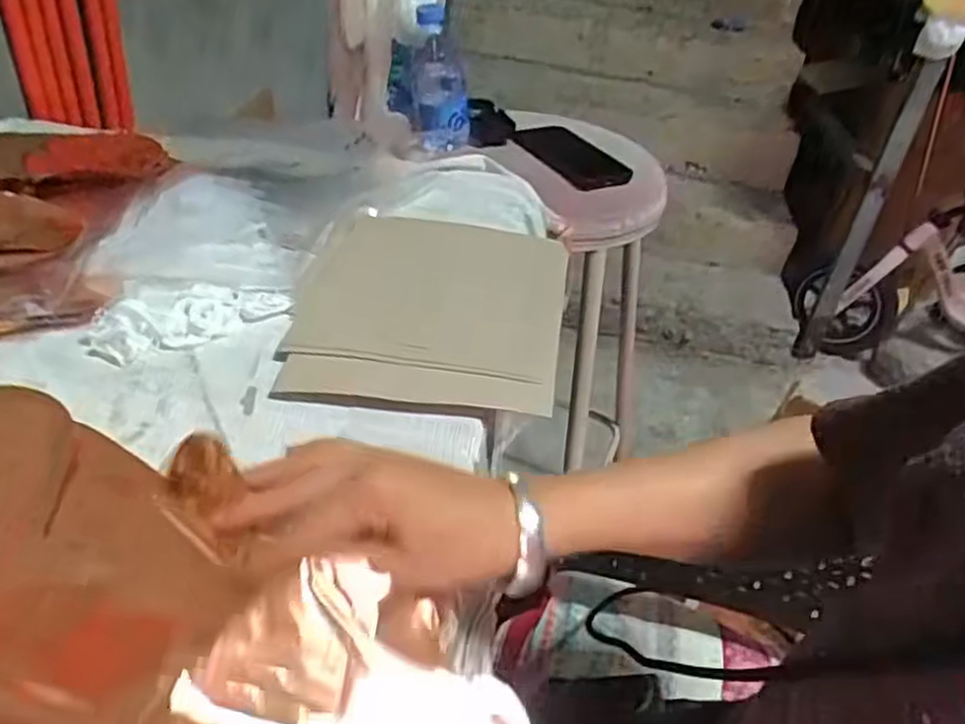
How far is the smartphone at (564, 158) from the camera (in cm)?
91.2
